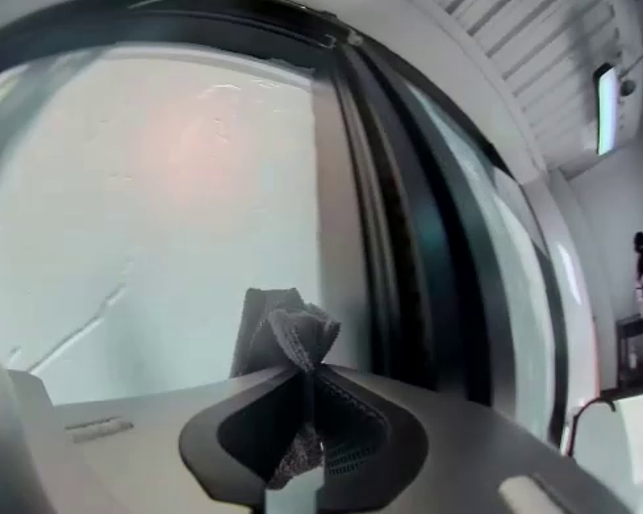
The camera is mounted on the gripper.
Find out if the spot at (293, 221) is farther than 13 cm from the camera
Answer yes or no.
Yes

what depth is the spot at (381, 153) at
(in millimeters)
130 mm from the camera.

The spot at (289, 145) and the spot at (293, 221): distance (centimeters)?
It comes to 10.3 cm.

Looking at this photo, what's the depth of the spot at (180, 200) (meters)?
0.133 m from the camera.

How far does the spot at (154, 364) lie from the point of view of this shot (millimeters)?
Maybe 90 mm.

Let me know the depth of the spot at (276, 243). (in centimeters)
15.6 cm.

